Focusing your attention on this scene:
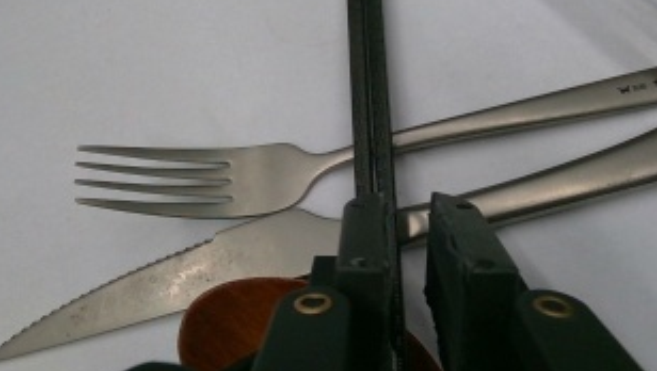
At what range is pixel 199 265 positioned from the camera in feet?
0.44

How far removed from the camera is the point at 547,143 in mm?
132

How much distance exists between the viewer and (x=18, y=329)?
13.7cm

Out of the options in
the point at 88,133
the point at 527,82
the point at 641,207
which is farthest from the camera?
the point at 88,133

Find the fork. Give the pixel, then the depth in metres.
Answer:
(261,173), 0.143 metres

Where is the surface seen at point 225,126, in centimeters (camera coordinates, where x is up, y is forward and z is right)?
(1.9, 15.4, -3.3)

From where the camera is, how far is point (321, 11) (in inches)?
6.59

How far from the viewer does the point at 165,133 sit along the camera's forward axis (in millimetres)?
157

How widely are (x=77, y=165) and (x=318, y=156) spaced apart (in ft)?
0.26

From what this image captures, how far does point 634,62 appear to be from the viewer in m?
0.14

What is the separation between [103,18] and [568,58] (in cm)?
16.9

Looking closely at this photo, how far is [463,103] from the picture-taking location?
0.468ft

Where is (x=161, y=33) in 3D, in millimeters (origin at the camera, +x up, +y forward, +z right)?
(56, 176, -61)

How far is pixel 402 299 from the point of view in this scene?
9.6cm

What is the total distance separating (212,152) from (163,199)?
0.02 metres

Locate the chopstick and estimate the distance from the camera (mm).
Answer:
(365, 69), 147 mm

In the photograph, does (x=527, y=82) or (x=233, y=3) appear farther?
(x=233, y=3)

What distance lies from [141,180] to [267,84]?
51mm

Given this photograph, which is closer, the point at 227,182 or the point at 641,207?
the point at 641,207
